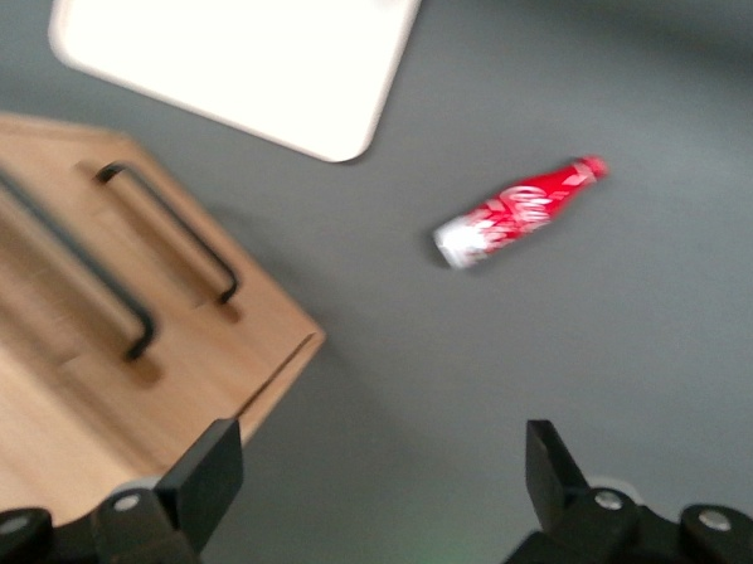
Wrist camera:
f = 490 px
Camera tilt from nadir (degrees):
16
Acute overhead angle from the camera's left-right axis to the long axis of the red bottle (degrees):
30
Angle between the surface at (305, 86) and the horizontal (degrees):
1
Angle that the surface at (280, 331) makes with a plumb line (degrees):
0
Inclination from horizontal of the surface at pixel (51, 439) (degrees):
5
